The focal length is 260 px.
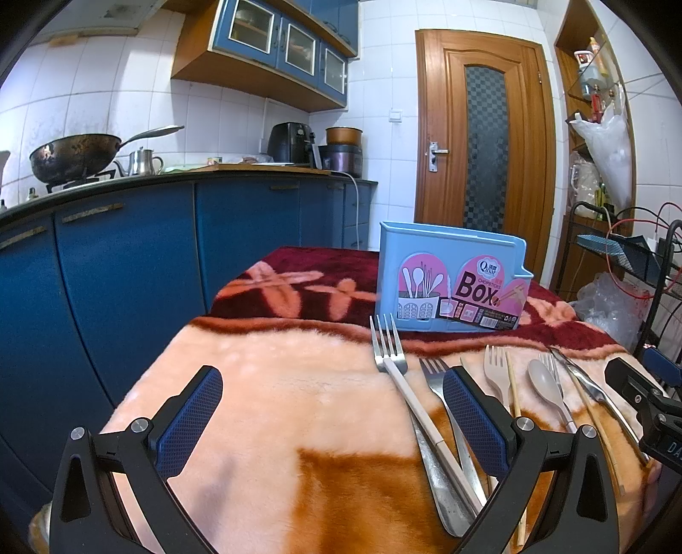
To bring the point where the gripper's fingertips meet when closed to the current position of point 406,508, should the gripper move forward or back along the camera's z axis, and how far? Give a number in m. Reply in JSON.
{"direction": "back", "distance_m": 0.033}

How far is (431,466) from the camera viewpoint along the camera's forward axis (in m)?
0.120

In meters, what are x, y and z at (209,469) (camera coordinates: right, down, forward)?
(-0.071, 0.101, 0.111)

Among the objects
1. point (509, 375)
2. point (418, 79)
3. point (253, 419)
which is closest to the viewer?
point (253, 419)

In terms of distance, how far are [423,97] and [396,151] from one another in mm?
403

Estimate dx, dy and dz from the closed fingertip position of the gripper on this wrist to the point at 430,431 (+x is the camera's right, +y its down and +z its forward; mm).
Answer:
(59, 51, 8)

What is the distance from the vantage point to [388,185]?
153.5 cm

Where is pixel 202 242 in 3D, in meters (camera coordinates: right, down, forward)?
(-0.359, -0.134, 0.639)

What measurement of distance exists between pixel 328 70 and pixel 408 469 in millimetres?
1767

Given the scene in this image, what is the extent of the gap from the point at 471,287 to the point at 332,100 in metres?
1.598

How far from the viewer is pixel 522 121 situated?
38.12 inches

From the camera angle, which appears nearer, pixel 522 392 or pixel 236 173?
pixel 522 392

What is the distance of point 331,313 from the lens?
0.984 ft

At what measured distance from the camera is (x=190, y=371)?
189mm

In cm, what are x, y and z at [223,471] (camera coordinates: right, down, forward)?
(-6.3, 10.1, 11.3)

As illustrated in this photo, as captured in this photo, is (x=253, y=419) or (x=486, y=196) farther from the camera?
(x=486, y=196)

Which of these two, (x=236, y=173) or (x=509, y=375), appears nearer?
(x=509, y=375)

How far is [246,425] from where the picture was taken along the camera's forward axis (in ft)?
0.483

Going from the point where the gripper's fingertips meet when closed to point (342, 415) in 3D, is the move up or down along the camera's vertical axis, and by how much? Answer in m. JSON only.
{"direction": "down", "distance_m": 0.047}

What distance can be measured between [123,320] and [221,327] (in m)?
0.437

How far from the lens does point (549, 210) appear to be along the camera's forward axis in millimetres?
1083

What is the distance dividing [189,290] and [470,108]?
5.289ft

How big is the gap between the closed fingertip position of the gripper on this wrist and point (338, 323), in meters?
0.139

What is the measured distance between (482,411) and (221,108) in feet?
4.822

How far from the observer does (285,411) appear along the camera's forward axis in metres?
0.162

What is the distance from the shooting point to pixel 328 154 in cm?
138.0

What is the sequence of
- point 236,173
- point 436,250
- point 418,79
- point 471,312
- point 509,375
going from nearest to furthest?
point 509,375
point 436,250
point 471,312
point 236,173
point 418,79
